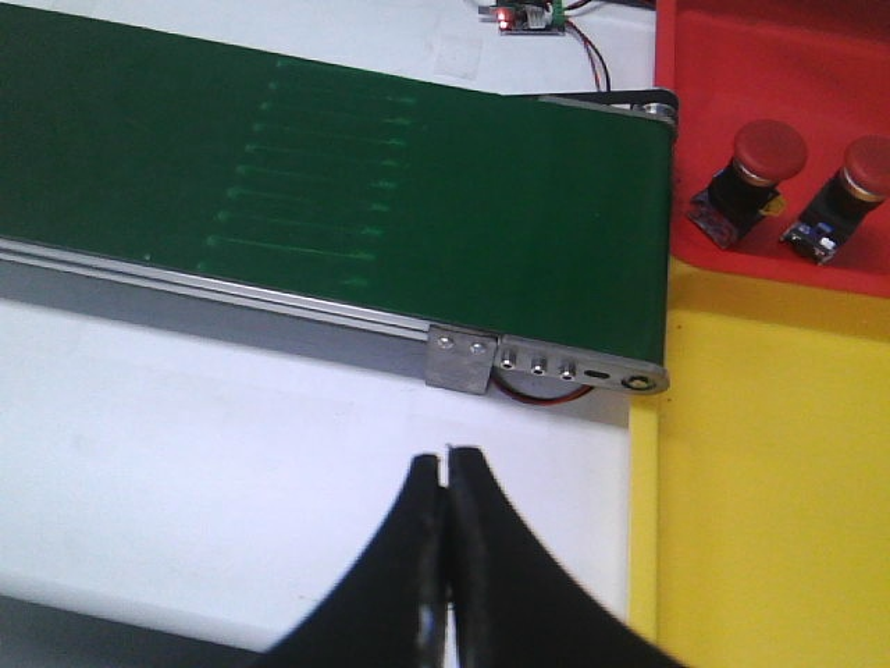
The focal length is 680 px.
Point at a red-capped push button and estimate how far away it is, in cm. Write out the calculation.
Location: (771, 149)
Edges: (745, 125), (794, 174)
Size in the image = sqrt((794 - 745)^2 + (174 - 125)^2) = 69 px
Actual size: about 3.7 cm
Depth = focal length * actual size / size in the image = 680 * 3.7 / 69 = 36.5 cm
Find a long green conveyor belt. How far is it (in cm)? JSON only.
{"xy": [371, 201], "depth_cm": 34.8}
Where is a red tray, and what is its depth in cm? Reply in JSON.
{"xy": [804, 63], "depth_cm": 50.2}
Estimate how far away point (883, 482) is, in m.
0.366
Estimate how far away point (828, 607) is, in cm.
33.5
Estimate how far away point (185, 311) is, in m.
0.392
